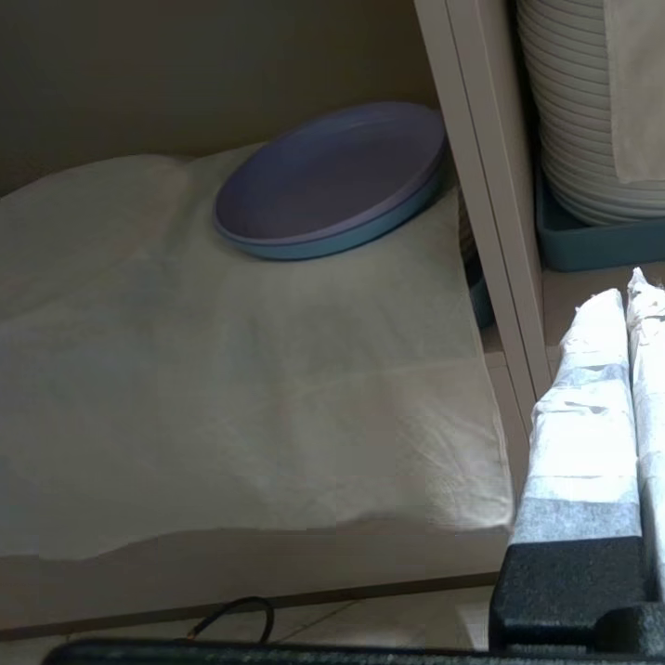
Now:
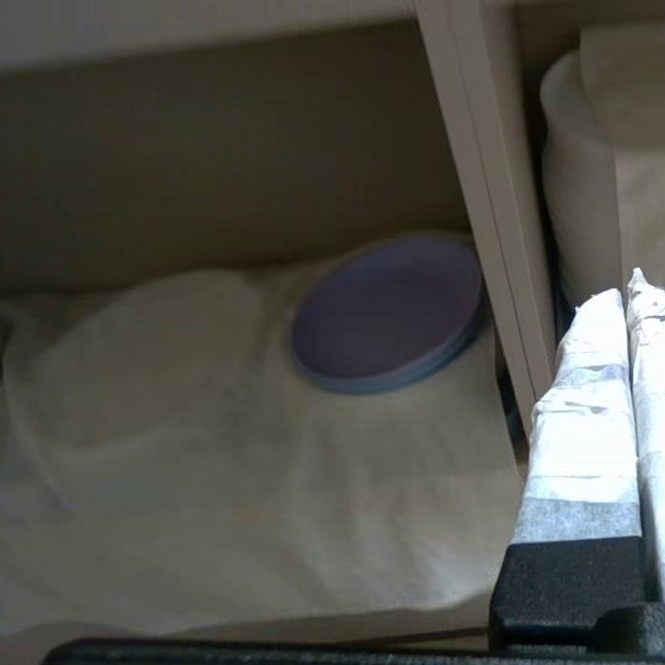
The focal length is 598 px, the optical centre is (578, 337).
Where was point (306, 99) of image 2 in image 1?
out of view
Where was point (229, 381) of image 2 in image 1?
[142, 257]
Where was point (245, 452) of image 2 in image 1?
[154, 334]
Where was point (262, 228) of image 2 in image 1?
[201, 112]
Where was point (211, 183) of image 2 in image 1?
[138, 53]
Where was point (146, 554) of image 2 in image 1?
[38, 466]
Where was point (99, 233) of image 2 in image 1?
[11, 117]
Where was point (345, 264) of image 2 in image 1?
[288, 134]
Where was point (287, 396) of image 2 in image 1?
[207, 268]
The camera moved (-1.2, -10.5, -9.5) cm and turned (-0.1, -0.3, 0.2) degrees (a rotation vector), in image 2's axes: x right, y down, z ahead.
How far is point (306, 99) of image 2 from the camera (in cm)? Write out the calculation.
In image 1: out of view, so can't triangulate
Depth by eye ≈ 63.1 cm
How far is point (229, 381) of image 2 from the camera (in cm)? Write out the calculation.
In image 1: (142, 257)
Lens distortion: too large to triangulate
Depth by eye ≈ 56.6 cm
